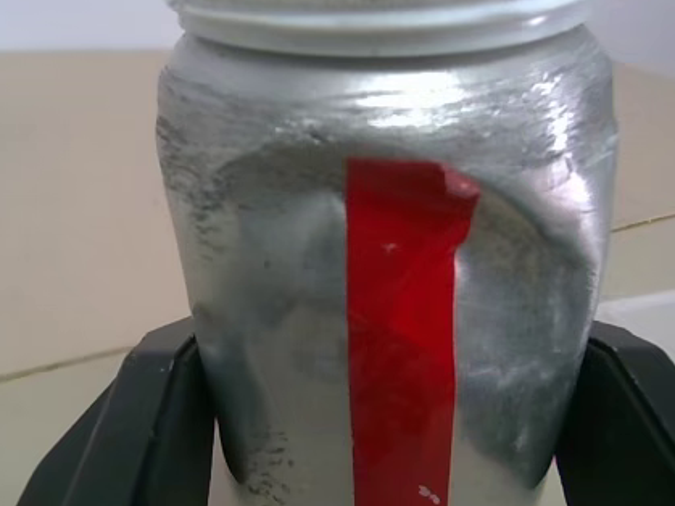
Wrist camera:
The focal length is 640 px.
Prompt: Please give distance of the jar at (395, 311) from the spot at pixel (619, 445).
Response: 3.3 centimetres or so.

Prompt: Camera-to-jar at (395, 311) range?
Response: Estimated at 6.3 centimetres.

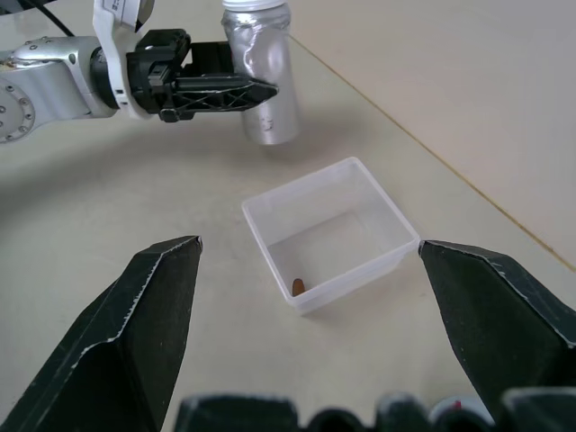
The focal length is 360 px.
Prompt: Please give distance of the spot at pixel (284, 231) from the translucent box at (328, 236).
Response: 3.1 centimetres or so.

Prompt: Camera-to-spot at pixel (471, 178) range?
Response: Estimated at 27.3 centimetres.

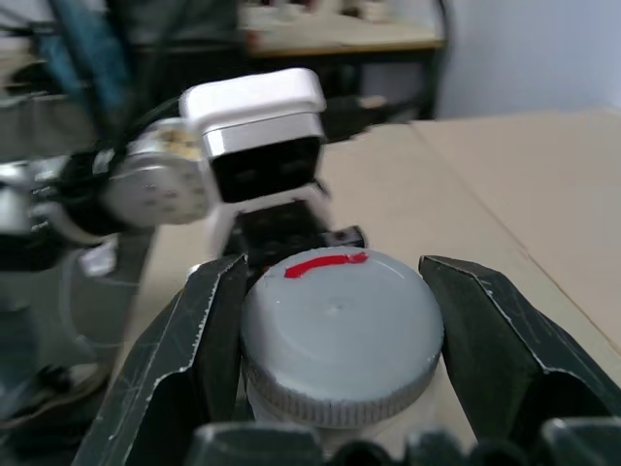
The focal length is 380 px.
Prompt: Please give distance of the grey lid at (341, 331) from the spot at pixel (354, 263).
Response: 2.4 centimetres or so.

Prompt: Camera-to-spot at pixel (547, 320) range?
Response: Estimated at 6.5 centimetres.

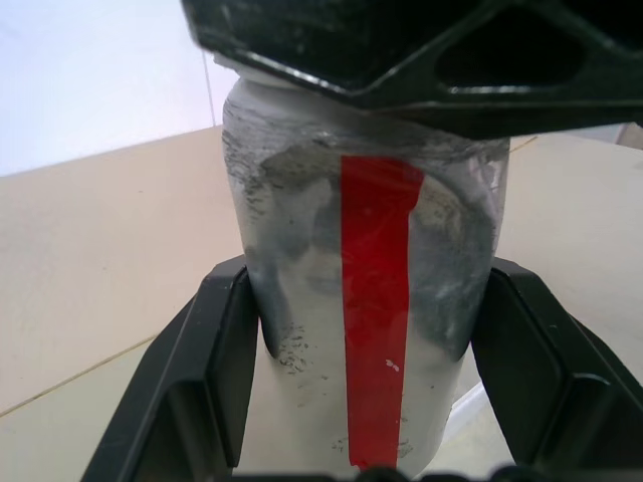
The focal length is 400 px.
Prompt: Please give distance of the spot at pixel (394, 339) from the spot at pixel (43, 327).
Response: 29.7 centimetres or so.

Prompt: Camera-to-spot at pixel (472, 256) range?
Response: Estimated at 6.7 centimetres.

